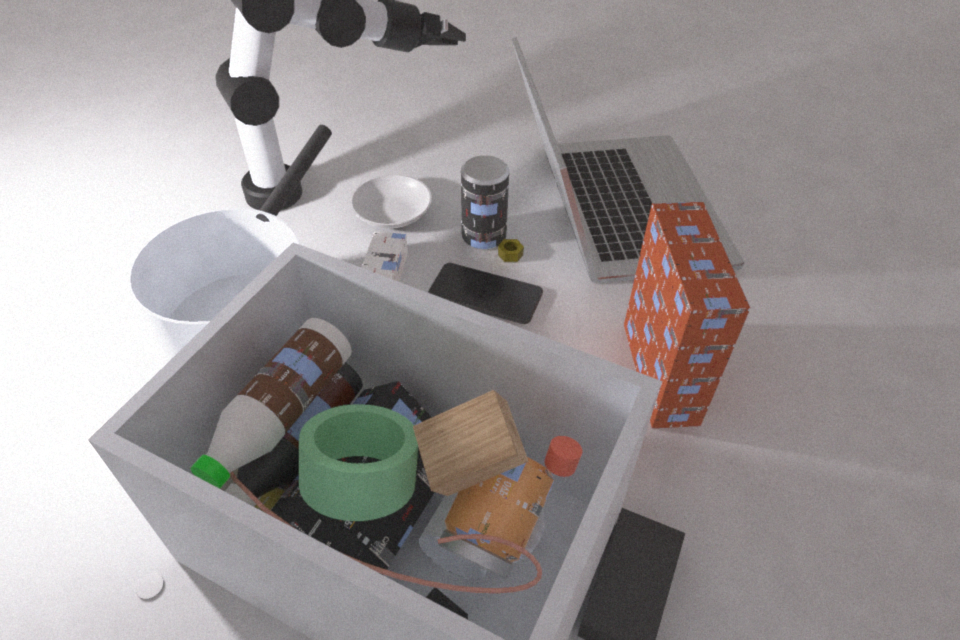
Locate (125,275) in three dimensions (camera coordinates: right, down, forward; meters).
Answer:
(-0.494, -0.062, 0.984)

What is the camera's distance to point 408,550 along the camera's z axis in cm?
71.5

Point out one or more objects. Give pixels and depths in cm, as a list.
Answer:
- can (484, 201): 95.6 cm
- laptop (617, 191): 110.0 cm

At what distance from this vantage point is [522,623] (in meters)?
0.668

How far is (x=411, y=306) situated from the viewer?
66.0cm

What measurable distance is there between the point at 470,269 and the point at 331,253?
0.205 m

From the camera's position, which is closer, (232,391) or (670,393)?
(232,391)

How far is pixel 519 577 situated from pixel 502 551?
129 millimetres

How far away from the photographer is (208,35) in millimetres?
1465

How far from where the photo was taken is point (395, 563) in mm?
706

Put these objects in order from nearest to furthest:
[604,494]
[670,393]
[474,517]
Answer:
[604,494], [474,517], [670,393]

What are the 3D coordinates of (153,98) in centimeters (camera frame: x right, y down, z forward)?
(-59.9, -40.7, 129.8)

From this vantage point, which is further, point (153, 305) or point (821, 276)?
point (821, 276)

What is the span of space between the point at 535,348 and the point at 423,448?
0.129 metres

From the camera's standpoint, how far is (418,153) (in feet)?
3.893

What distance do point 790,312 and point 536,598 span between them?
0.526 m

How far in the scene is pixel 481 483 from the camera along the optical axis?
0.602 metres

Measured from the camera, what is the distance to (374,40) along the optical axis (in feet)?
3.311
